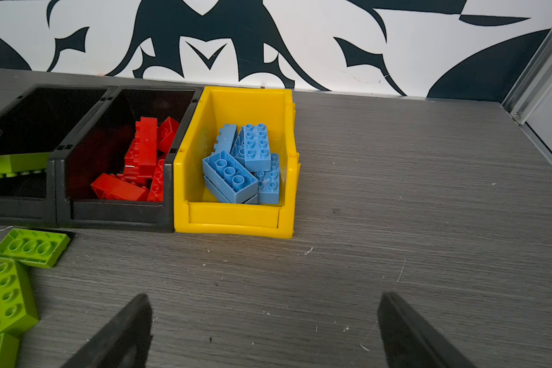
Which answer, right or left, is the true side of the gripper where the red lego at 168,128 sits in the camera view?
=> Left
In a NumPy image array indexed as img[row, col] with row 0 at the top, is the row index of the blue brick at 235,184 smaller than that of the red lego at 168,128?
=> No
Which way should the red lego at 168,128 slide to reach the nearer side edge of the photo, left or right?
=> Left
